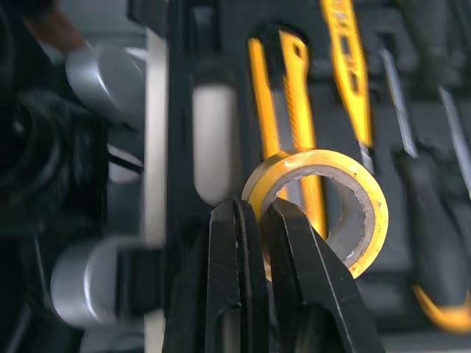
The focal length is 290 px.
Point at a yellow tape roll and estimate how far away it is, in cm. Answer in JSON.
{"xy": [358, 249], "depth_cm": 9.4}
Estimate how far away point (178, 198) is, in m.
0.148
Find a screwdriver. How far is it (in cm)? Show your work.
Position in the image: (339, 15)
Edges: (338, 88), (367, 82)
Span in pixels = sqrt((367 - 338)**2 + (88 - 82)**2) = 30 px
Actual span ~ 1.8 cm
Depth = focal length * actual span / span in pixels = 290 * 1.8 / 30 = 17.4 cm
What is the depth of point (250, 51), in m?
0.178
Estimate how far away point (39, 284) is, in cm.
25.0
